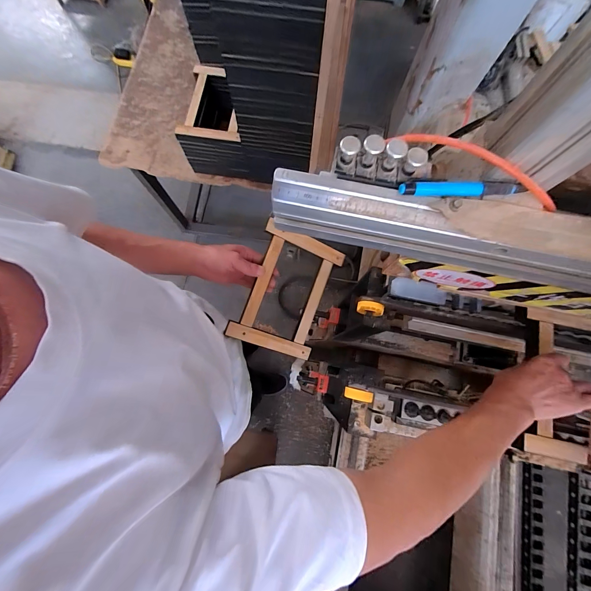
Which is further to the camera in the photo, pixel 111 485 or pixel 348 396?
pixel 348 396

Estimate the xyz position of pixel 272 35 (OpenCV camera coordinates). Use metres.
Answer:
(-0.040, -0.452, 0.494)

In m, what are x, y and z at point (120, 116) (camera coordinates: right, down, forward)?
(-0.638, -0.650, 1.028)

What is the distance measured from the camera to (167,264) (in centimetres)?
50.0

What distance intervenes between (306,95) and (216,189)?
4.192ft

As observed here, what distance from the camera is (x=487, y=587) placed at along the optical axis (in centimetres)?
108.7

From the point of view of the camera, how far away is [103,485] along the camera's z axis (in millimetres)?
162

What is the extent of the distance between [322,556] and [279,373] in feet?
4.13

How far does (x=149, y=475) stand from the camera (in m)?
0.18

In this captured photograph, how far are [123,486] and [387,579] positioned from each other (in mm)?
1759

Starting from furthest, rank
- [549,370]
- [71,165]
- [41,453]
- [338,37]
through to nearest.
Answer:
[71,165] → [338,37] → [549,370] → [41,453]

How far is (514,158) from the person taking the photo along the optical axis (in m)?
0.26

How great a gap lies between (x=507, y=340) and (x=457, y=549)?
3.811ft

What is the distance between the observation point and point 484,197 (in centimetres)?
28.7

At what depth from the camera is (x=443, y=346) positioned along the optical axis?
0.97 meters

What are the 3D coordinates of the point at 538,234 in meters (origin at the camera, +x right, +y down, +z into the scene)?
(0.237, -0.060, 0.282)

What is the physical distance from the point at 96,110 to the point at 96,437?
271.0cm

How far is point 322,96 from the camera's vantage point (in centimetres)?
59.0

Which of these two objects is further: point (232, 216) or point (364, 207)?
point (232, 216)

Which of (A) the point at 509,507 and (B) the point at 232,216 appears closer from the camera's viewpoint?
(A) the point at 509,507

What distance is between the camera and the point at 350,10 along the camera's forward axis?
0.44 metres

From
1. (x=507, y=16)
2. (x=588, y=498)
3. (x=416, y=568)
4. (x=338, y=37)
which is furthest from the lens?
(x=416, y=568)

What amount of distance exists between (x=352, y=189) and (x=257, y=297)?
1.018 ft
